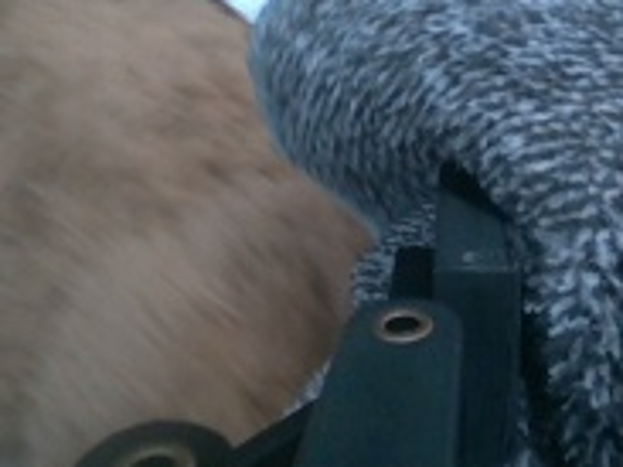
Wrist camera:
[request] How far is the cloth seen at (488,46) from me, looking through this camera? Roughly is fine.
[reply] It's 0.09 m away.
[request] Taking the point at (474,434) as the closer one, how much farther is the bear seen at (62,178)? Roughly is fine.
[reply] Just about 0.17 m.
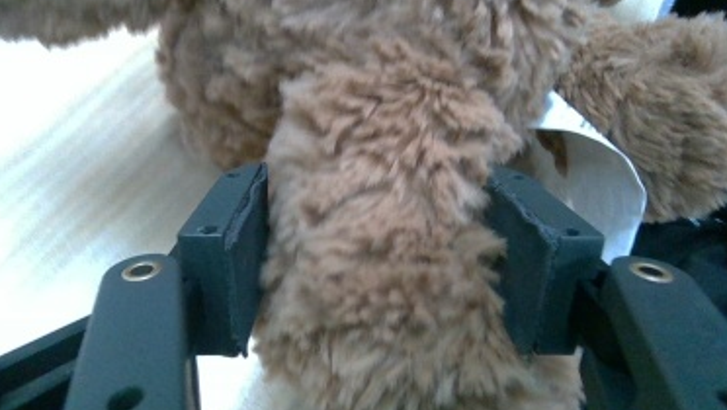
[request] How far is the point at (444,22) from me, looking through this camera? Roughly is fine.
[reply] It's 0.10 m away.
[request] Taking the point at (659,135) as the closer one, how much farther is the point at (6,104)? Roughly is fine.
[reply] Just about 0.03 m.
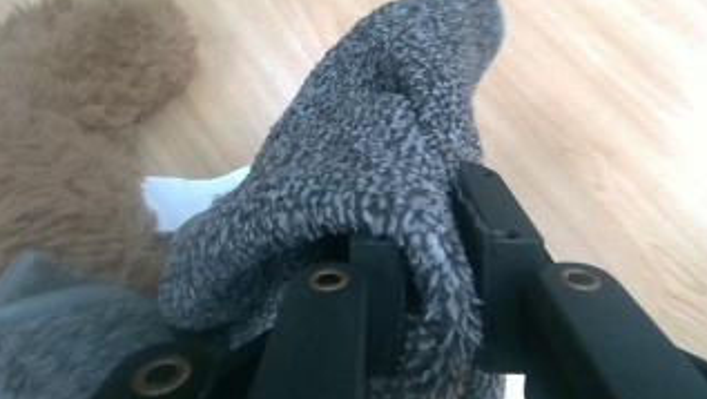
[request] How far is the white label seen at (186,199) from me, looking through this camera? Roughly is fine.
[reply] It's 0.26 m away.
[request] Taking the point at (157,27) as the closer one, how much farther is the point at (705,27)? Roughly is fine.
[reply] Just about 0.05 m.
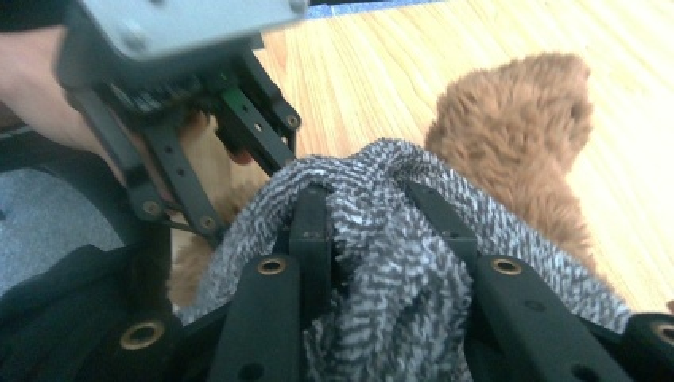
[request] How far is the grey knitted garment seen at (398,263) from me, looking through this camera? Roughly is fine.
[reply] It's 0.07 m away.
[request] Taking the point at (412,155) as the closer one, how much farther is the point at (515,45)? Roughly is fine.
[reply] Just about 0.22 m.
